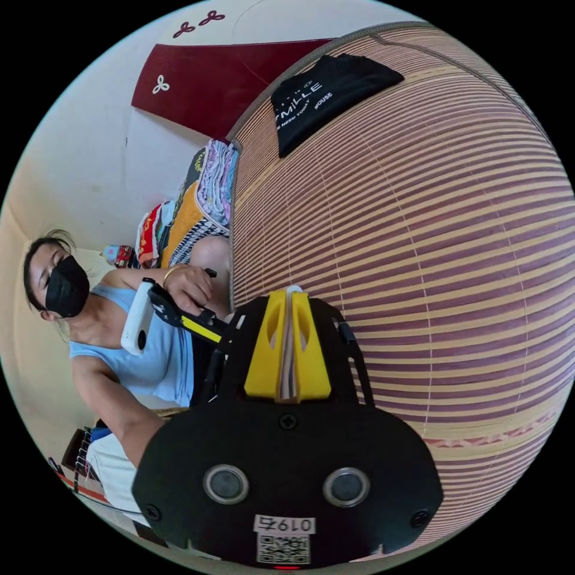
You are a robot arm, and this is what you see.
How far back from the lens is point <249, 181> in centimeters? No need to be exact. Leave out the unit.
52

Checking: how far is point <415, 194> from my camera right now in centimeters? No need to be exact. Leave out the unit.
14

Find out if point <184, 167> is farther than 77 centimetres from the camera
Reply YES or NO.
YES.

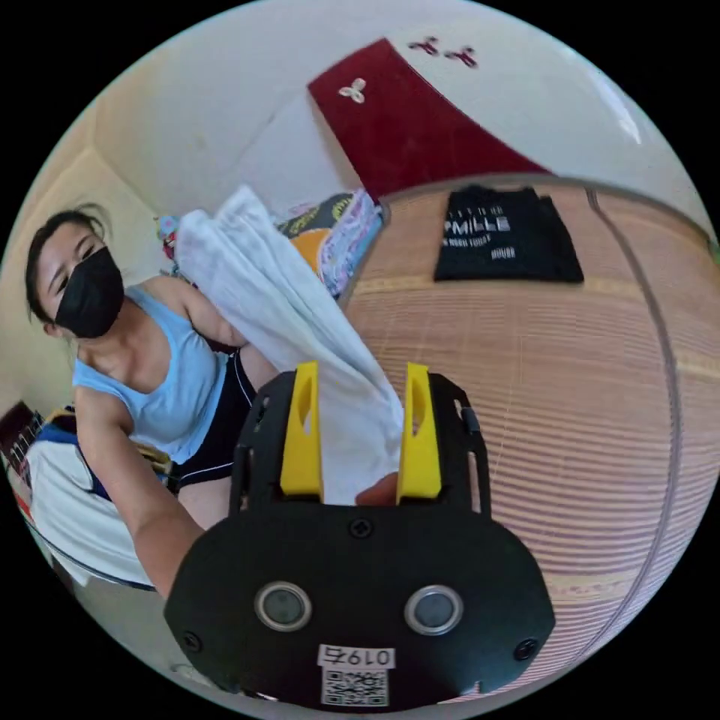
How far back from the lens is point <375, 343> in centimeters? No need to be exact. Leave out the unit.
51

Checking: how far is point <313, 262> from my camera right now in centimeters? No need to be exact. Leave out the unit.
65

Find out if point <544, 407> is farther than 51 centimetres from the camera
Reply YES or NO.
NO.

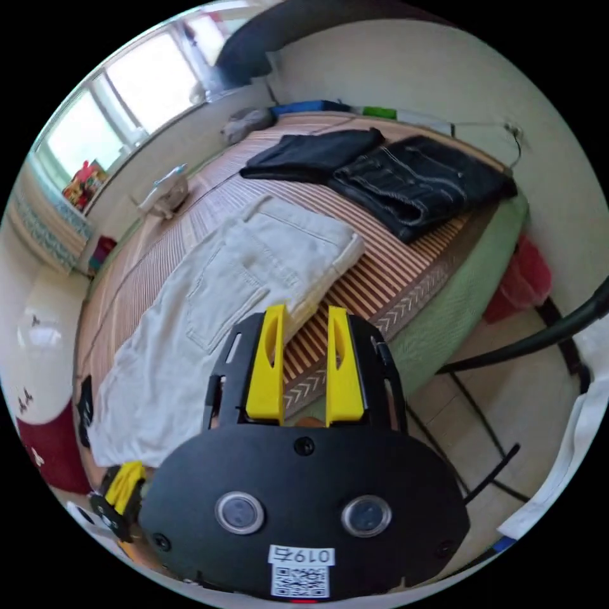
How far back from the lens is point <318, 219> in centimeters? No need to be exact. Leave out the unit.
31

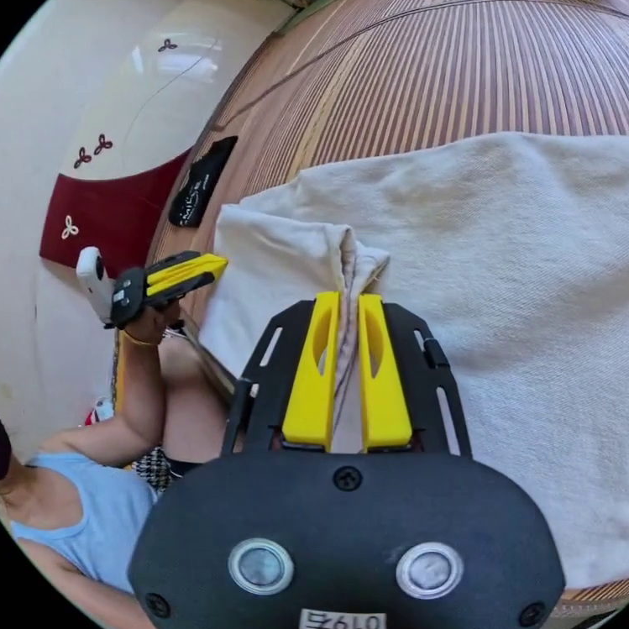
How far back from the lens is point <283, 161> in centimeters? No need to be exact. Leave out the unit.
45

